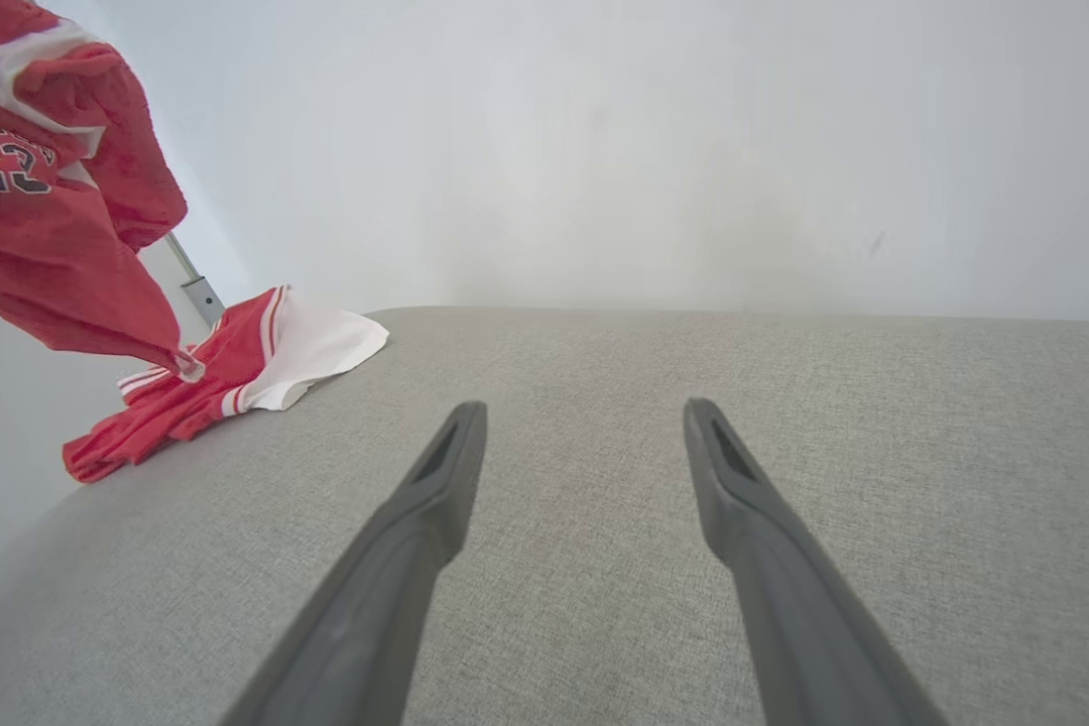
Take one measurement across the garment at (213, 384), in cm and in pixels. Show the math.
Physical span ≈ 26.0 cm
Opposite edges: (70, 472), (338, 309)
Span in the image = sqrt((338 - 70)^2 + (472 - 309)^2) = 314 px
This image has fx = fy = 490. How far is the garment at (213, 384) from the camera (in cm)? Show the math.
Distance = focal length * physical span / span in the image = 490 * 26.0 / 314 = 40.6 cm
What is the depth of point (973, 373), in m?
0.245
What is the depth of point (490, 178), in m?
0.600
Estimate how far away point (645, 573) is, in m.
0.192
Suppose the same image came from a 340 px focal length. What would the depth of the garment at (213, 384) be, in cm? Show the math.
Distance = focal length * physical span / span in the image = 340 * 26.0 / 314 = 28.2 cm
